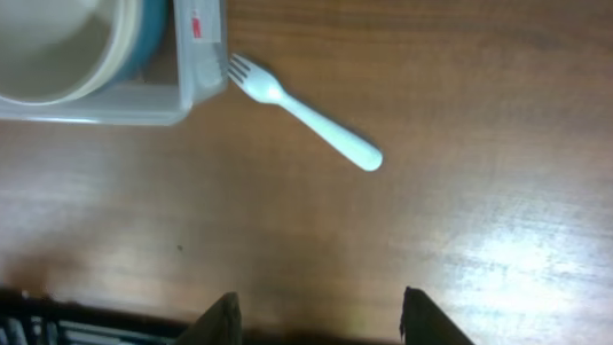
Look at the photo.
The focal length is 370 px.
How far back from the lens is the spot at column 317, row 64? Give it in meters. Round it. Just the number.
0.31
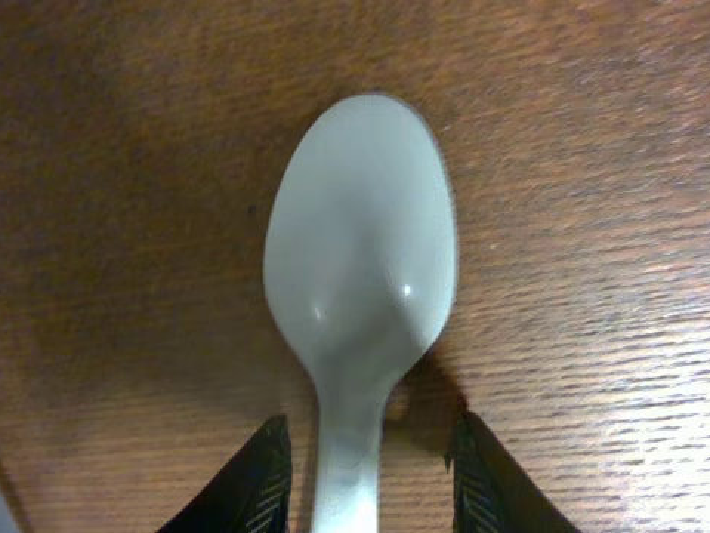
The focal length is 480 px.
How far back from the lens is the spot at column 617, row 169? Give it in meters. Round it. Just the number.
0.08
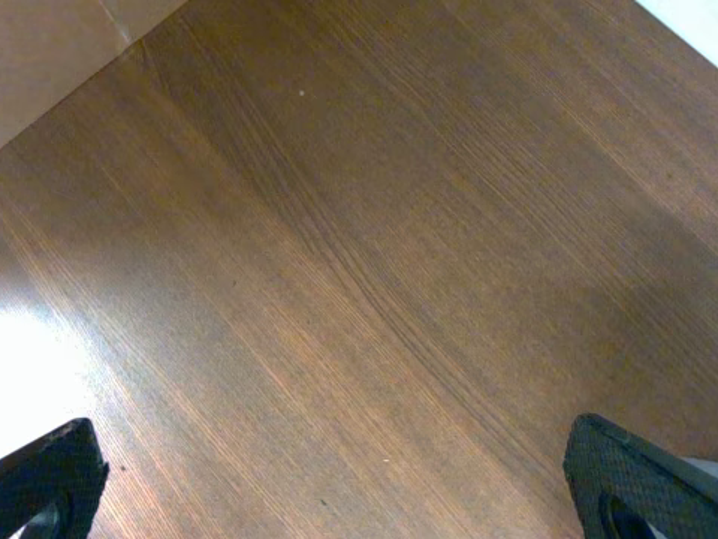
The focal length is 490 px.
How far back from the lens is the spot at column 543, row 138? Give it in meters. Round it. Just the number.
0.48
